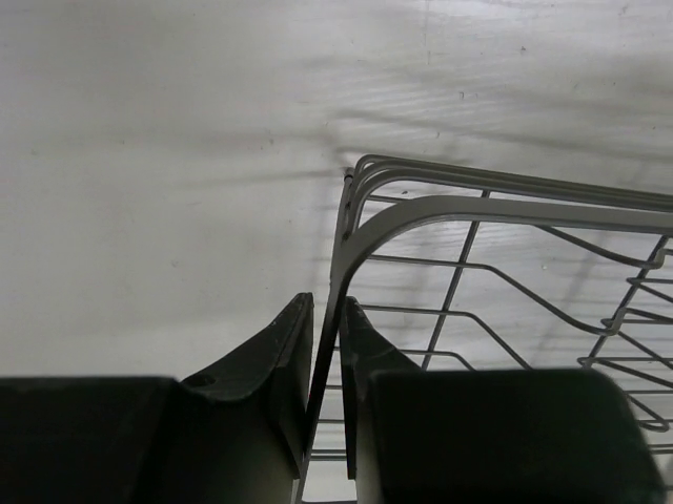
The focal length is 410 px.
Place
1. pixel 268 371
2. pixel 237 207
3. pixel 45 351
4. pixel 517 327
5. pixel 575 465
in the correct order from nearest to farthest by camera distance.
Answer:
1. pixel 575 465
2. pixel 268 371
3. pixel 237 207
4. pixel 45 351
5. pixel 517 327

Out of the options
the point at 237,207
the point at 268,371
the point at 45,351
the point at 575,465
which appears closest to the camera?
the point at 575,465

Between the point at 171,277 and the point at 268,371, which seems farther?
the point at 171,277

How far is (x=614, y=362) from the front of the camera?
0.921ft

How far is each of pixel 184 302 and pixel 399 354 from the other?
155 millimetres

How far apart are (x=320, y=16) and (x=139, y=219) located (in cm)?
11.7

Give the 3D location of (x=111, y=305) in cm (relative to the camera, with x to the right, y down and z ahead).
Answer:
(-11.5, 2.3, 20.7)

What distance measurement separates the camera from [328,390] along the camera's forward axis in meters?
0.261

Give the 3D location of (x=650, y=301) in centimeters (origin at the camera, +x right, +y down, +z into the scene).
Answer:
(19.9, 2.6, 25.2)

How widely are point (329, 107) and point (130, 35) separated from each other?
79 millimetres

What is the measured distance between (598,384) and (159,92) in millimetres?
174

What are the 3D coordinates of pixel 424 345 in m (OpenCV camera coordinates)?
(0.054, 0.053, 0.248)

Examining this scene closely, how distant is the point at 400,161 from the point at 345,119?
0.030 meters

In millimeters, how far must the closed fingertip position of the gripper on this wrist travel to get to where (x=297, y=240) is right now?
58

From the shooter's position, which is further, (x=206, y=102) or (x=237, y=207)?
(x=237, y=207)

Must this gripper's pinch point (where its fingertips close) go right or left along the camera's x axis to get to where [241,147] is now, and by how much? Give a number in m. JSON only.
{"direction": "left", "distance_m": 0.035}

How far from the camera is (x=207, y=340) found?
22.7 centimetres

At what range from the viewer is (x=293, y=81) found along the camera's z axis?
6.36 inches

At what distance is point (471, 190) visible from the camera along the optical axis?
197 mm

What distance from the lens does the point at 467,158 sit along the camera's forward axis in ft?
0.614

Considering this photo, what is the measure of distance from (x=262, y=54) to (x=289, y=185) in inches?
2.15

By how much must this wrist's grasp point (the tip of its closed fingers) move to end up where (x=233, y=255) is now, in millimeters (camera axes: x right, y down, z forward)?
(-45, -18, 51)

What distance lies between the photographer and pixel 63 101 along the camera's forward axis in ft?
0.516

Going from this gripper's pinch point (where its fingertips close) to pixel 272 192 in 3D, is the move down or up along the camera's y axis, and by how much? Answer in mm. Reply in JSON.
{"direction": "up", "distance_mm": 47}

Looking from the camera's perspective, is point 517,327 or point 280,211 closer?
point 280,211

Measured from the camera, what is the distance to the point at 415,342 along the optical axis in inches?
9.65

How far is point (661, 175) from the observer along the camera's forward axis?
0.676ft
